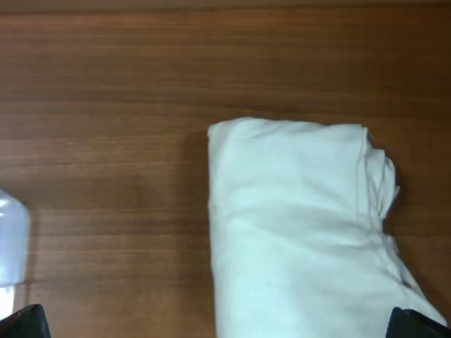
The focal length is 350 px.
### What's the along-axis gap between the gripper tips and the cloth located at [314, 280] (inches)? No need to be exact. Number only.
5

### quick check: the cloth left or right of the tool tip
right

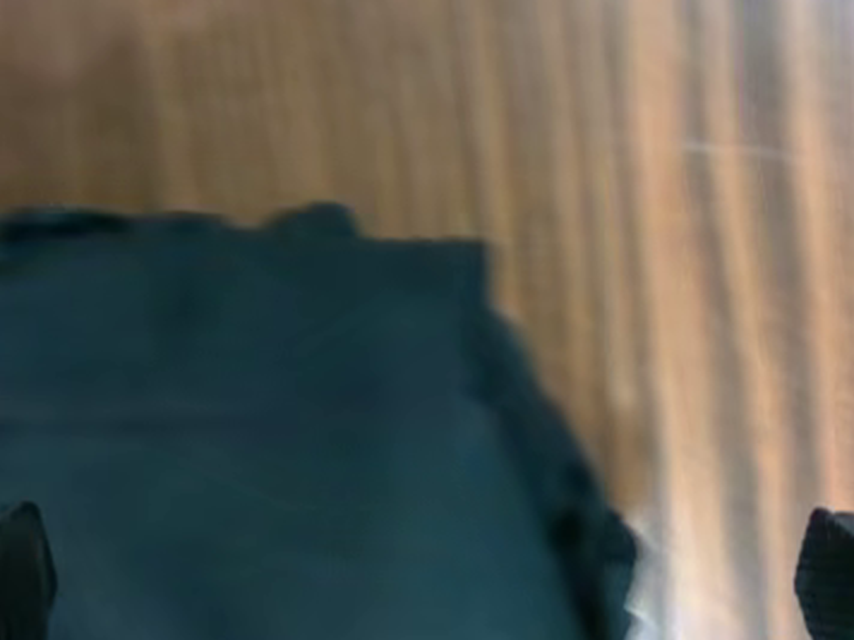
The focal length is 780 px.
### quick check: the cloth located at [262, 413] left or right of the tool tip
left

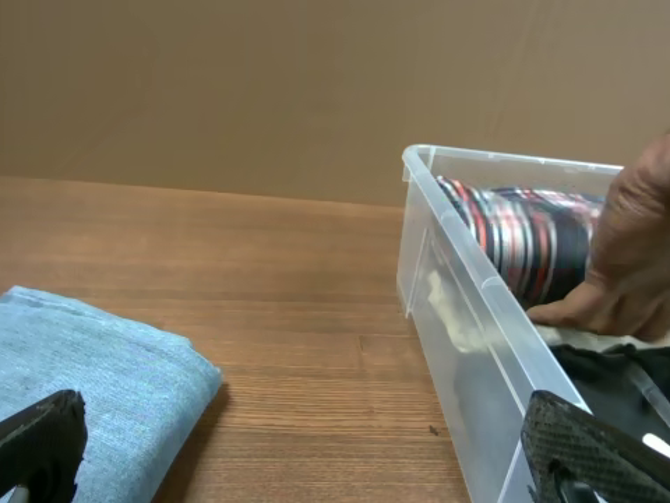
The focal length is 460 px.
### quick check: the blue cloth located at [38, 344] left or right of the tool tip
left

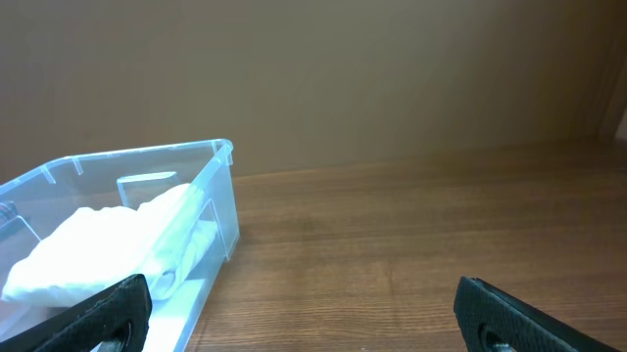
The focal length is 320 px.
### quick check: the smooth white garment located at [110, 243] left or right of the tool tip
left

